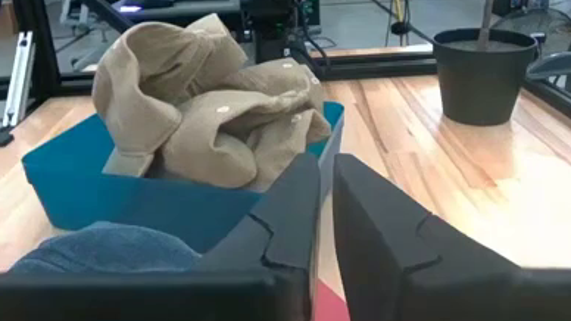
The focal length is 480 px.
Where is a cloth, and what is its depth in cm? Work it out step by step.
Position in the image: (111, 249)
Edge pixels: (37, 248), (189, 248)
Size in pixels = 189 - 37 = 152 px
Physical size ≈ 5.9 cm
Distance = focal length * physical size / size in pixels = 480 * 5.9 / 152 = 18.6 cm
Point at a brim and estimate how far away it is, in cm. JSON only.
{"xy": [124, 165], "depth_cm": 38.4}
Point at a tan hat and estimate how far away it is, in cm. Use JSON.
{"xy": [143, 120], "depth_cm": 33.9}
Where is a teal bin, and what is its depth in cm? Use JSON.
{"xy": [192, 209], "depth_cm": 36.4}
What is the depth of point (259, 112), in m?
0.35
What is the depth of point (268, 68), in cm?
44.2
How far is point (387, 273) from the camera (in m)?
0.07
